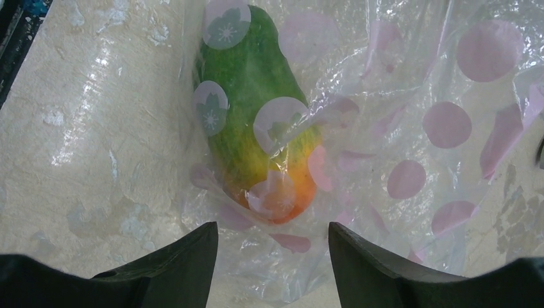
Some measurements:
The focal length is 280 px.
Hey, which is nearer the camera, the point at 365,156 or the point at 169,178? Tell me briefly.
Looks like the point at 169,178.
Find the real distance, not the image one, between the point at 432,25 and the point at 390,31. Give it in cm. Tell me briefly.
About 3.8 cm.
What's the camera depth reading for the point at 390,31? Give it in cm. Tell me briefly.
That's 20.8 cm.
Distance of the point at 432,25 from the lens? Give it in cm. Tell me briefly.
The point at 432,25 sits about 21.5 cm away.
